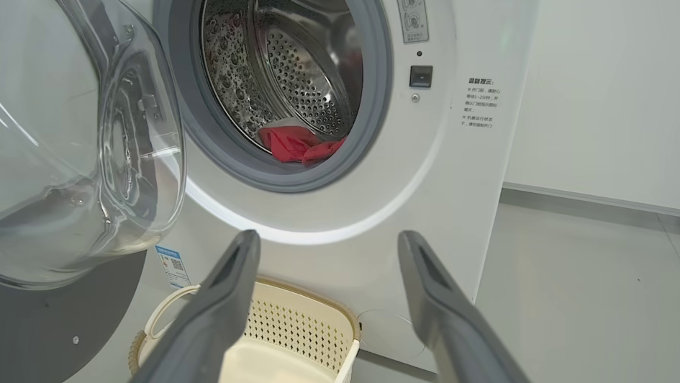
What is the depth value of the point at <168, 272>? Give it in meters. Roughly is fine.
Answer:
Close to 0.63 m.
Depth reading at the point at <350, 70>? Give it in meters. Roughly is fine.
Answer:
0.71 m from the camera.
From the camera, how far is the point at <678, 209>? Give it in meters. Roughly is fine.
Answer:
Approximately 0.80 m.
What is the true 3D distance from the point at <639, 381> to the point at <256, 136>? Give it in meters. Roughly is fine.
Answer:
Best guess: 0.69 m.
Please determine whether the point at <256, 136> is closer to the camera than the point at <642, 247>.
Answer:
yes
What's the camera's distance to the point at <263, 57>? Give it in meters. Roughly is fine.
Answer:
0.73 m from the camera.
Report the depth value at the point at <639, 381>. Give it in meters. Roughly is fine.
Answer:
That's 0.52 m.
